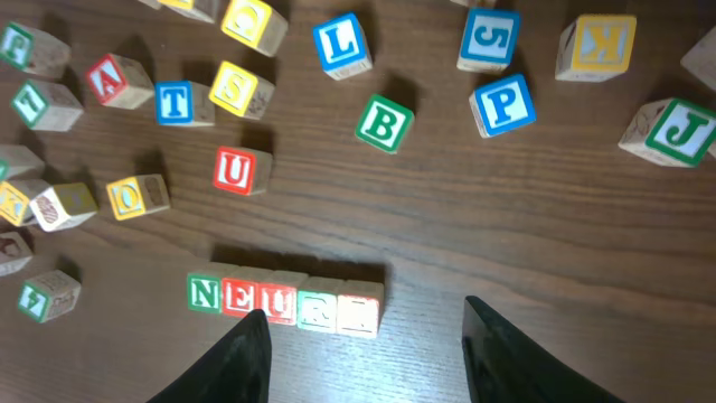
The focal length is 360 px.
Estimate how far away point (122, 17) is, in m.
0.299
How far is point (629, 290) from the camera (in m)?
0.246
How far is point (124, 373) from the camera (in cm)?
34.7
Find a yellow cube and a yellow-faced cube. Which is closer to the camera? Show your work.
Yellow cube: pixel (254, 24), depth ≈ 24.6 cm
Yellow-faced cube: pixel (138, 191), depth ≈ 28.2 cm
Comparison: 24.6 < 28.2
Closer to the camera: yellow cube
